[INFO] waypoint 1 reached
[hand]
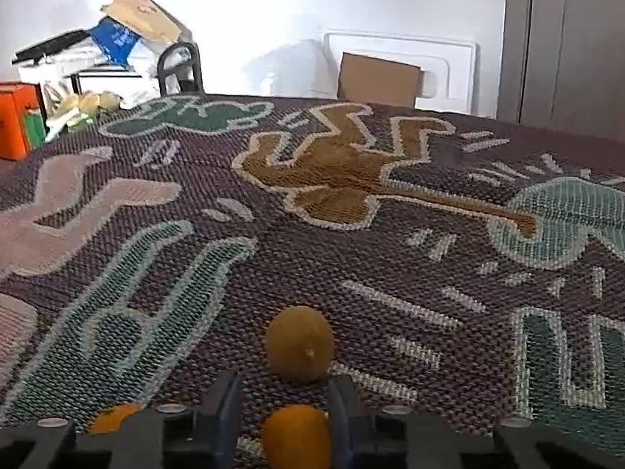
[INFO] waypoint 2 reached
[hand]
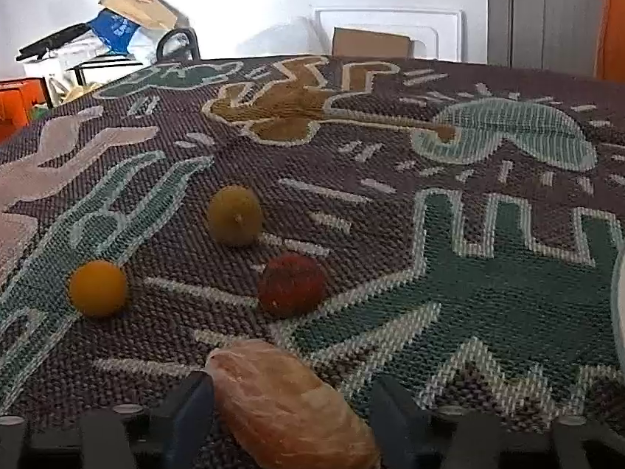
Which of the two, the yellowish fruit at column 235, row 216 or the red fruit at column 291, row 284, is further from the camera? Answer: yellowish fruit
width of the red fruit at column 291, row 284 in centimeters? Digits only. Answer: 3
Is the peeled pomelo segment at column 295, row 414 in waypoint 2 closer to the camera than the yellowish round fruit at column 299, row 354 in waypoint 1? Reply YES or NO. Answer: YES
